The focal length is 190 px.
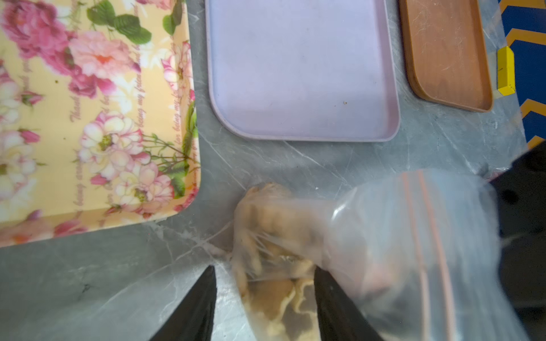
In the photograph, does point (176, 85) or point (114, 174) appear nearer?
point (114, 174)

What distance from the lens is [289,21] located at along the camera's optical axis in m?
0.19

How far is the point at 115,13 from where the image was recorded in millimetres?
132

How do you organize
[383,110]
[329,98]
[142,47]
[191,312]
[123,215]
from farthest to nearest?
[383,110]
[329,98]
[142,47]
[123,215]
[191,312]

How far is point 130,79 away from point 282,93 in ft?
0.39

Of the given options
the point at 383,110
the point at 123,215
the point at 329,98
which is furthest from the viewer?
the point at 383,110

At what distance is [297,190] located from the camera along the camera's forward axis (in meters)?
0.18

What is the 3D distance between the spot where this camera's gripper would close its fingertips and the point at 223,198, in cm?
7.3

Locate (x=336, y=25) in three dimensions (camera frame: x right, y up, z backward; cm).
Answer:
(8.0, 15.2, -21.8)

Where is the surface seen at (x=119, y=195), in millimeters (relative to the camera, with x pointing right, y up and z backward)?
(-96, -17, -124)

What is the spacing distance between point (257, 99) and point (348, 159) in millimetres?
116

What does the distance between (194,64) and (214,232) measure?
127 mm

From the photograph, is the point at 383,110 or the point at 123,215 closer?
the point at 123,215

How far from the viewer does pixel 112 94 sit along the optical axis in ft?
0.42

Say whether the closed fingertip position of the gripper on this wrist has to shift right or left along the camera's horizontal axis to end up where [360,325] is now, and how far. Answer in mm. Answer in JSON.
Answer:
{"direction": "right", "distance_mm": 30}

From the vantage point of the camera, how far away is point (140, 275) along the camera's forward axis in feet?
0.42

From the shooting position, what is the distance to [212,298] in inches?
3.49

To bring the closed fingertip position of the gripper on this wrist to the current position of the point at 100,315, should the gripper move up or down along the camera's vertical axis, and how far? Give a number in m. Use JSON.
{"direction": "down", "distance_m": 0.035}

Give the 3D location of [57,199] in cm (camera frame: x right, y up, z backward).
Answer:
(-12.4, -1.8, -11.2)

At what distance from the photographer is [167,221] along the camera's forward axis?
13.6cm

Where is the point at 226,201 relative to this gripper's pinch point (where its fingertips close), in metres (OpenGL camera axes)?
(-0.033, 0.025, -0.059)

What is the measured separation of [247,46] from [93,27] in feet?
0.35

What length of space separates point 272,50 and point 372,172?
0.17 m

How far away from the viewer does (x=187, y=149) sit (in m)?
0.14

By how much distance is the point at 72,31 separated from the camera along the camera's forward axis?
122mm

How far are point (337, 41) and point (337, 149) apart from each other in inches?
4.53
